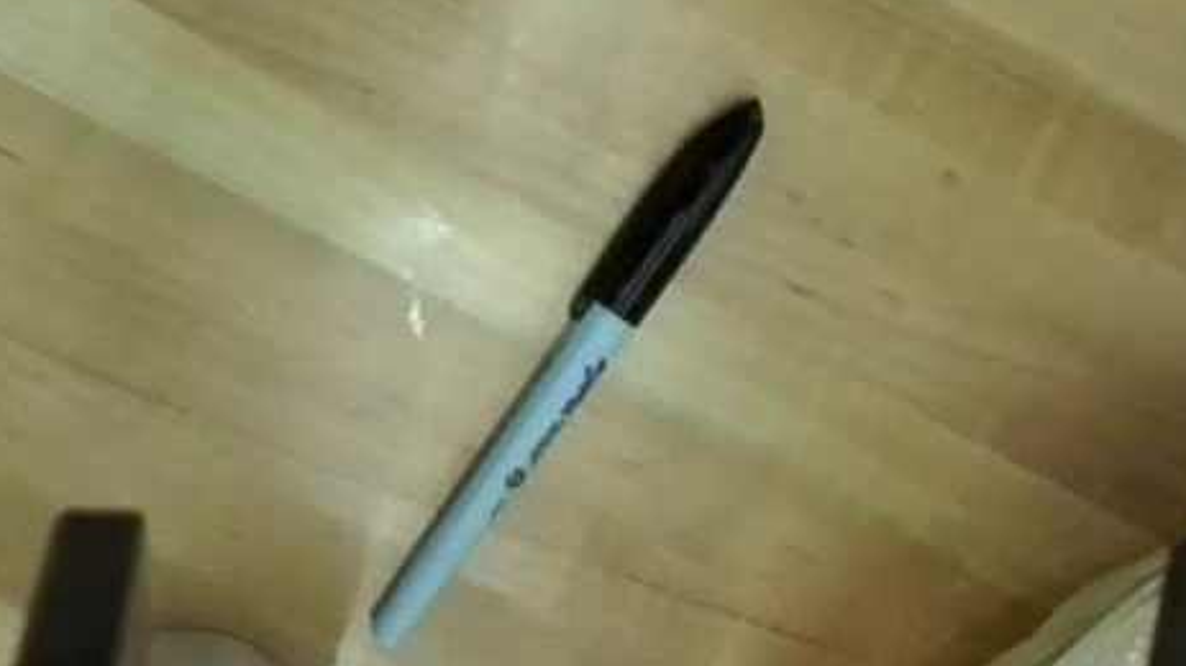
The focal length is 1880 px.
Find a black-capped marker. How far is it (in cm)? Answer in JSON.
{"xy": [559, 388], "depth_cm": 40.0}
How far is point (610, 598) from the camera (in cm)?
41.9
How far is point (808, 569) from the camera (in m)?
0.418
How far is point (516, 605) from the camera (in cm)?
41.9
